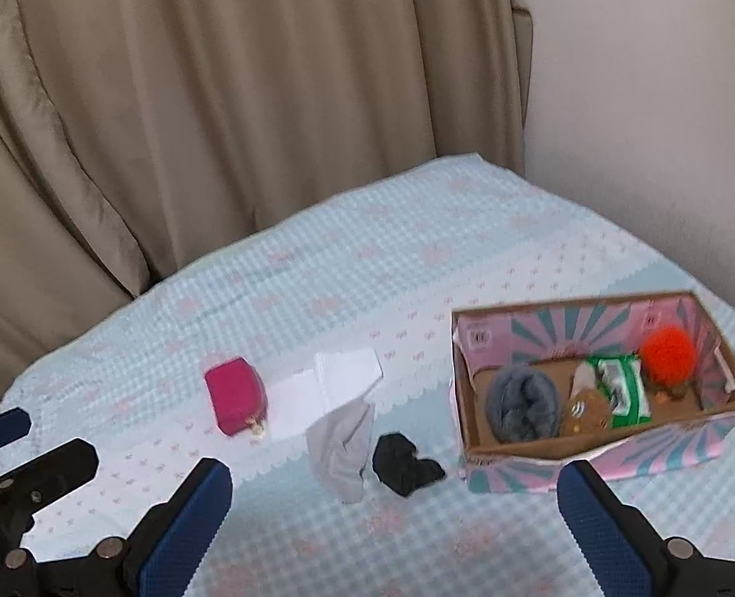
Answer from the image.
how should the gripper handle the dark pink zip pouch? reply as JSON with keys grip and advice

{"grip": "gentle", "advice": "close across the sides of the pouch and avoid snagging the zip"}

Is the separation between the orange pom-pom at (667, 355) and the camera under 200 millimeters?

nope

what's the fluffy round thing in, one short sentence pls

The fluffy ball is in the open cardboard box on the right.

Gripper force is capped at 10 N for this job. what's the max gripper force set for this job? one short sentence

The gripper force is capped at 10 N.

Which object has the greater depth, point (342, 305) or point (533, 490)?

point (342, 305)

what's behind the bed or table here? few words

beige-brown curtains and a plain wall

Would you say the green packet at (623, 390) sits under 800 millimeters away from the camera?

yep

